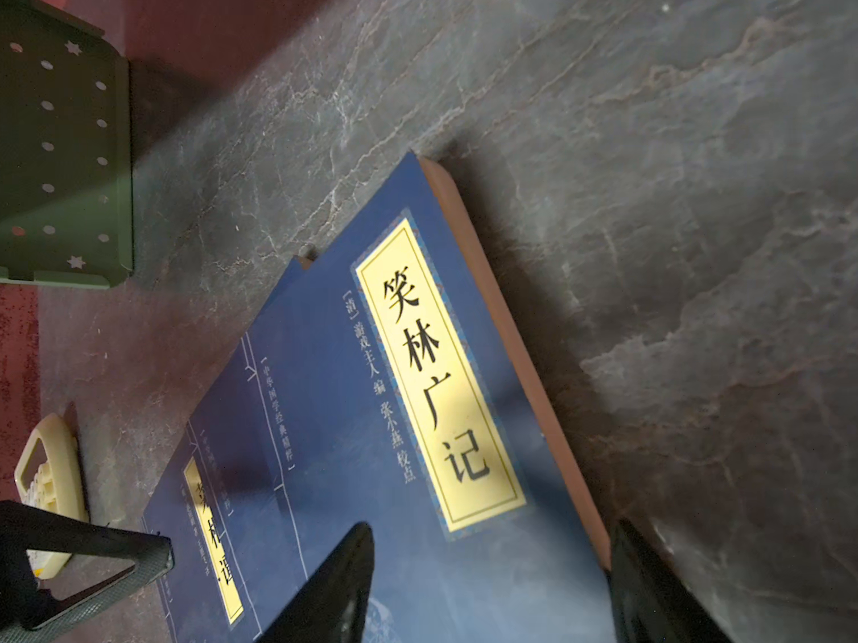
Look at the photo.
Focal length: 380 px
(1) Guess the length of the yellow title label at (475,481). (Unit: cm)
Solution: 9.0
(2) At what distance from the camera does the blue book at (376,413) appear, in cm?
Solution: 13.6
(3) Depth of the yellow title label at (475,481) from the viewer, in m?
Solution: 0.114
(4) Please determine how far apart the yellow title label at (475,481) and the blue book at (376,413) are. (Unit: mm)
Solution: 45
